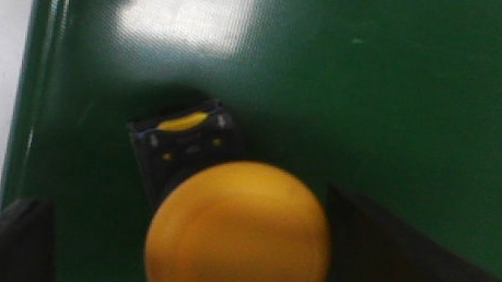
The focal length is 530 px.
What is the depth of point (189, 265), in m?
0.12
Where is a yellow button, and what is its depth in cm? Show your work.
Pixel: (237, 246)
Edges: (144, 253), (329, 253)
Size in pixels = 329 - 144 = 185 px
Real size ~ 4.4 cm
Depth = focal length * real size / size in pixels = 530 * 4.4 / 185 = 12.6 cm
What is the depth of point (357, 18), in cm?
18.2
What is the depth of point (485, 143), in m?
0.20
